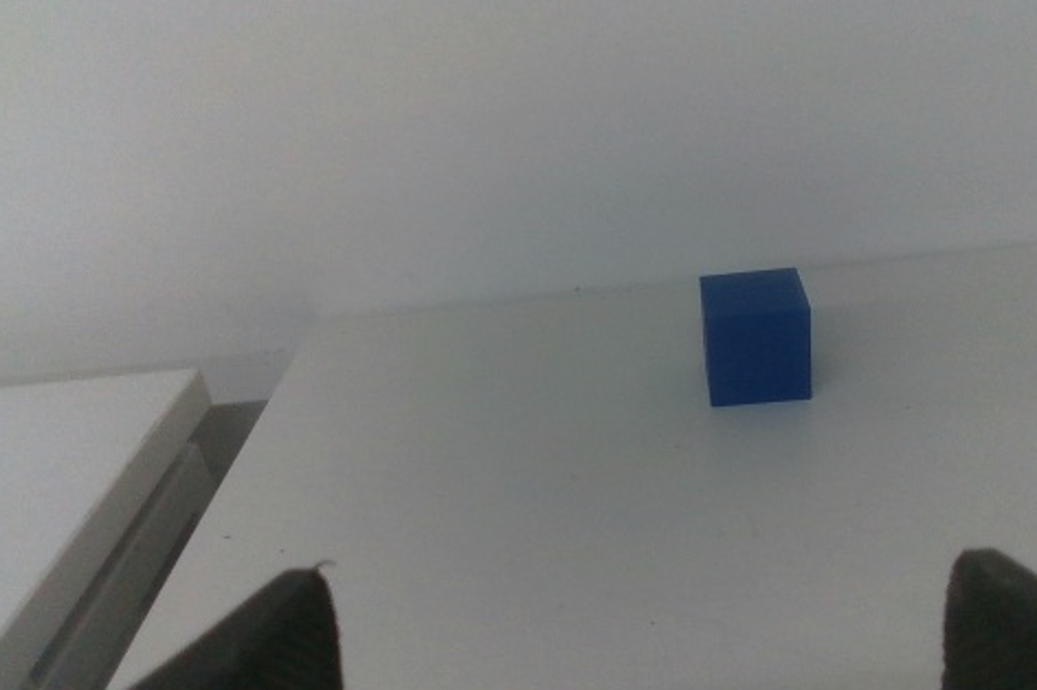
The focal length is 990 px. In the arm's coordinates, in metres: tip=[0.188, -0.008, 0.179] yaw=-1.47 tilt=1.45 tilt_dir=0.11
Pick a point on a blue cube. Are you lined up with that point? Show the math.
Blue cube: pixel (752, 302)
Spot straight below the gripper: below the image
Error right in the image ≈ 0.057 m
Error up in the image ≈ 0.359 m
Image right, in the arm's axes = (cos(yaw), sin(yaw)) = (cos(-1.47), sin(-1.47)) = (0.101, -0.995)
Image up, in the arm's axes = (-sin(yaw), cos(yaw)) = (0.995, 0.101)
Move = error right × image right + error up × image up = 0.057 × (0.101, -0.995) + 0.359 × (0.995, 0.101) = (0.363, -0.020) m
Goal = tip + move = (0.188, -0.008) + (0.363, -0.020) = (0.551, -0.028) m
Distance to move = √(0.363² + (-0.020)²) = 0.364 m
Lined up (within 0.02 m)? 0.364 ≥ 0.02, so no
